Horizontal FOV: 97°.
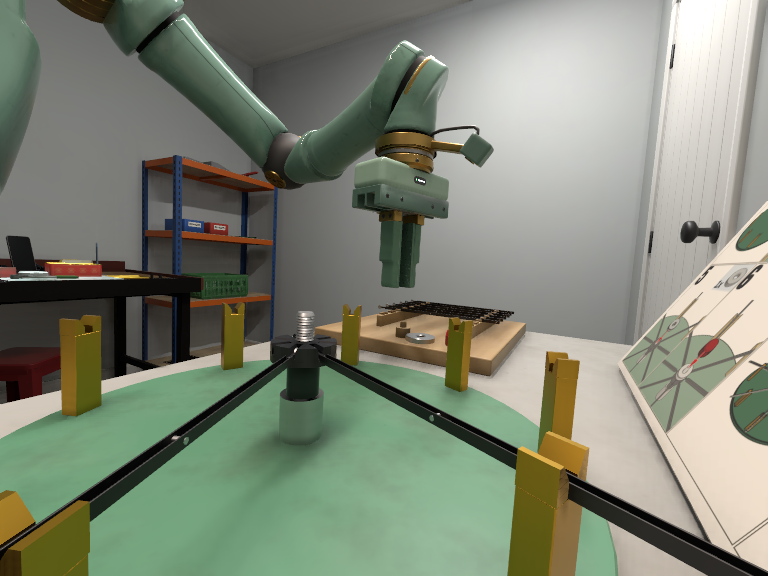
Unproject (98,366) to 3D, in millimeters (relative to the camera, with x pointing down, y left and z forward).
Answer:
(49, 176, 211)

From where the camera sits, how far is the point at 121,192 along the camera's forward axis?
2.250m

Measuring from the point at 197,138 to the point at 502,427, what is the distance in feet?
10.314

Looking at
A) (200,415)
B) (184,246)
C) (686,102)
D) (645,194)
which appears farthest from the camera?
(184,246)

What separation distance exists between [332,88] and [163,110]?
1.222 meters

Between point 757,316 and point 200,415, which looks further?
point 757,316

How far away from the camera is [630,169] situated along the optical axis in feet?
5.850

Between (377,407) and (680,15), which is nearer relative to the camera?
(377,407)

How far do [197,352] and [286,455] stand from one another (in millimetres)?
2966

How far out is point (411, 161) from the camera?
357 mm

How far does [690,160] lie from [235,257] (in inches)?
119.30

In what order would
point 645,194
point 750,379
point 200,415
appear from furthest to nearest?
point 645,194 > point 750,379 > point 200,415

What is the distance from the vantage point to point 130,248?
2324 millimetres

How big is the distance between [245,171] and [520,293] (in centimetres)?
253.9

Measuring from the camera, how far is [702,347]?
252 mm

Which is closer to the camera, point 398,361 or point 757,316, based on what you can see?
point 757,316

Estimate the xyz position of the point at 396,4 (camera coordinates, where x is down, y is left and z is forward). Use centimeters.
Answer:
(-181.7, -8.0, 219.3)

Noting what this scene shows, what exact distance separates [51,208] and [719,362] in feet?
9.133

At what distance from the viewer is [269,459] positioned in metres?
0.169

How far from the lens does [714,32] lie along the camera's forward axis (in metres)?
0.937

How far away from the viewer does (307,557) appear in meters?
0.115

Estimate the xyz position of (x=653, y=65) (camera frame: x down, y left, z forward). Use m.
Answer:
(-1.118, -1.355, 1.720)

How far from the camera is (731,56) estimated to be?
2.650 feet
